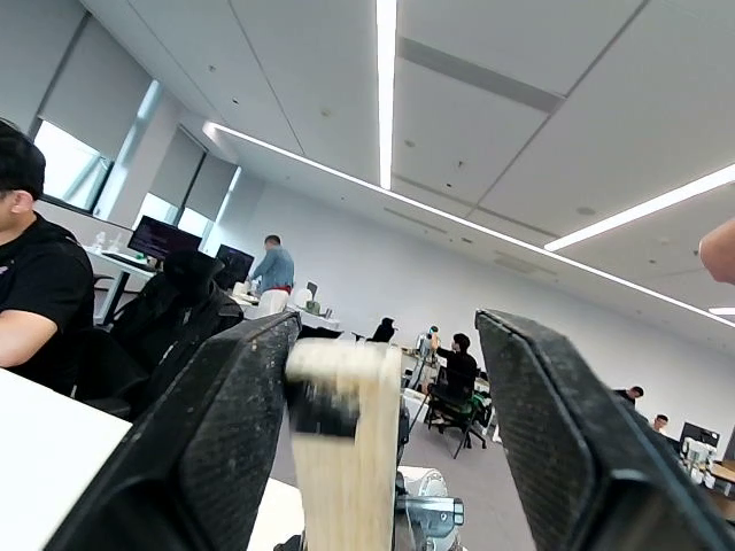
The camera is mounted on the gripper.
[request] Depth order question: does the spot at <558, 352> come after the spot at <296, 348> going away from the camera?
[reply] No
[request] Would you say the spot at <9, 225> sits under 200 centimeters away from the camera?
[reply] Yes
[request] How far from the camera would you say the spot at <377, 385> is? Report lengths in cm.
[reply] 8.3
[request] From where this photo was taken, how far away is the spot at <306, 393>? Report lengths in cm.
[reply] 8.3
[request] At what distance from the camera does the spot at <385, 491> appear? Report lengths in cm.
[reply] 9.4
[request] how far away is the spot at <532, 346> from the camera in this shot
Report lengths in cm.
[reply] 6.9
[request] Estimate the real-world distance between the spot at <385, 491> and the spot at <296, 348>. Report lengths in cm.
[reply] 4.6
